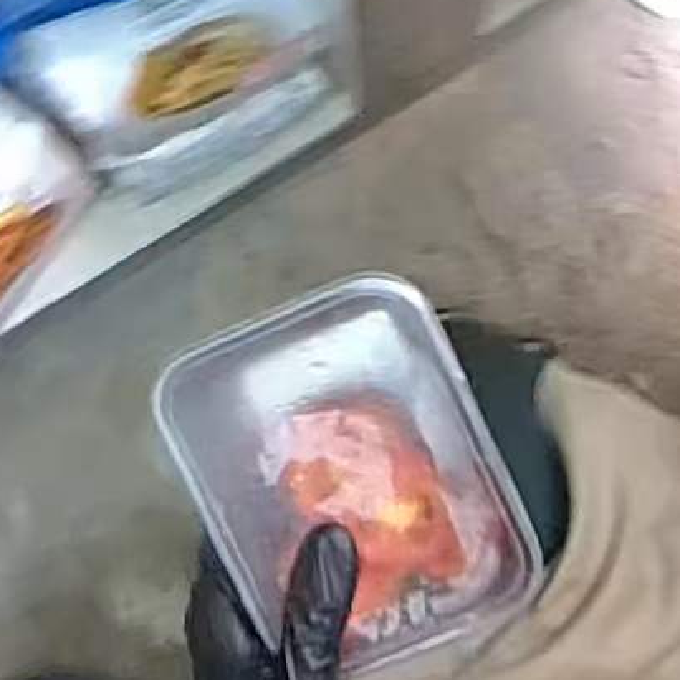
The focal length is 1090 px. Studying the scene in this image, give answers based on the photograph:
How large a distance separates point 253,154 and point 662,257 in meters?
0.396

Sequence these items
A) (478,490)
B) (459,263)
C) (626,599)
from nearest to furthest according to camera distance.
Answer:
(478,490) < (626,599) < (459,263)

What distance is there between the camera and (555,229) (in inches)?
37.00

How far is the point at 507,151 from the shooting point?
927 mm

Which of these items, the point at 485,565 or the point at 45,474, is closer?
the point at 485,565

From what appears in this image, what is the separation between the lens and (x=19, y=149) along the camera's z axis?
62.4 centimetres

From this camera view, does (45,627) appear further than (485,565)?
Yes

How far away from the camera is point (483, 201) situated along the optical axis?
0.932m

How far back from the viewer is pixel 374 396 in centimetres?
39.3

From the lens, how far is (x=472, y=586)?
404mm

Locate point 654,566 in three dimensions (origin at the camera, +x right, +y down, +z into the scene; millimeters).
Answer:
(157, 111, 550)

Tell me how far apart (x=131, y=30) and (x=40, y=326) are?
15.28 inches

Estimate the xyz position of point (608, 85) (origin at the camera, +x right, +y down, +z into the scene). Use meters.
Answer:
(0.234, -0.223, 0.920)

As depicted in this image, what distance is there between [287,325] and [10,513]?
623mm

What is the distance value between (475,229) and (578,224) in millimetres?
92

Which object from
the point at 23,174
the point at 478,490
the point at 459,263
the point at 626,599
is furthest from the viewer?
the point at 459,263

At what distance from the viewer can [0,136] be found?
2.036 ft

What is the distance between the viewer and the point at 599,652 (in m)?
0.533

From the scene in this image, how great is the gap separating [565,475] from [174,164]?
0.329 meters

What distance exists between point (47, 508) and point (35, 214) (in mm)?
360

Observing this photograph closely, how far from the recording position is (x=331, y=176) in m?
0.907

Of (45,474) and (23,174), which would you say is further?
(45,474)

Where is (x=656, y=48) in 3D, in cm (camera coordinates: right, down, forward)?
(27.7, -25.4, 91.6)
